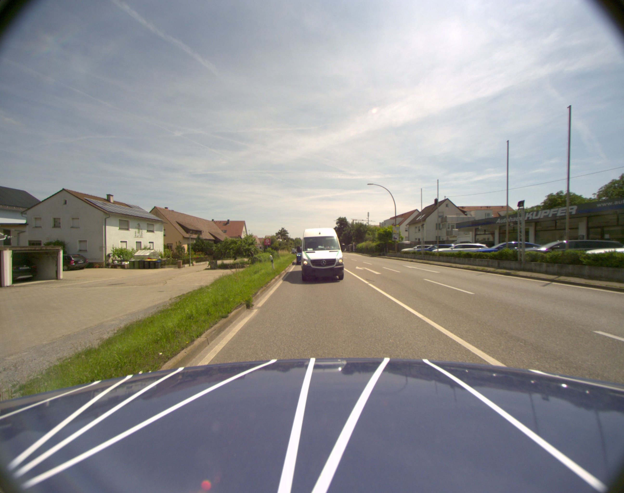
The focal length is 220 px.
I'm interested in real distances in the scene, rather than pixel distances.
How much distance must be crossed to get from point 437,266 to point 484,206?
248 ft

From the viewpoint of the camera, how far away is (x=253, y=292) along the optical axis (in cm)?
731

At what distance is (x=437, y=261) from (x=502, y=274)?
8.04 m

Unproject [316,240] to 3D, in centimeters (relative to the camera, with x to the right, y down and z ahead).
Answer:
(18, -44, 1097)

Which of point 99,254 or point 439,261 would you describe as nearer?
point 439,261

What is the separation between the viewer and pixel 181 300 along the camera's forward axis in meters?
9.31

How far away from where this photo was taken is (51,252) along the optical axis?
1587cm

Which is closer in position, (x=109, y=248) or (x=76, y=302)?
(x=76, y=302)

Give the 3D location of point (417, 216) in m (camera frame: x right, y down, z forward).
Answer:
(27.21, -8.50, 57.26)

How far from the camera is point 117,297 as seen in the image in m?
10.4

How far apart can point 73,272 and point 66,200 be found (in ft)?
32.4

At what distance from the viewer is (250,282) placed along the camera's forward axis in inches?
377

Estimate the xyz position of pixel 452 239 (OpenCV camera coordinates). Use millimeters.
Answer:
(25210, -1632, 39604)

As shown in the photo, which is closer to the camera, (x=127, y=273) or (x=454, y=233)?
(x=127, y=273)

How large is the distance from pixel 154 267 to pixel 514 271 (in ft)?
106

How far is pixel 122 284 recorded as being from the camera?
586 inches

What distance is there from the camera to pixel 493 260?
13.1 meters

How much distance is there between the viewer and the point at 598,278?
25.8 ft

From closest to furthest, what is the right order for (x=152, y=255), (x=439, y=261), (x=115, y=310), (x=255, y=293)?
(x=255, y=293)
(x=115, y=310)
(x=439, y=261)
(x=152, y=255)

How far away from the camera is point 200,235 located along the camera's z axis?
140 feet

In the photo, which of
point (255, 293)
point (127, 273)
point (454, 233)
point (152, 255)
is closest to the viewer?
point (255, 293)

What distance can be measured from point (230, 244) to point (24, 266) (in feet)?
46.0

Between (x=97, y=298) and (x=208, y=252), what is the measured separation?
33.0 m
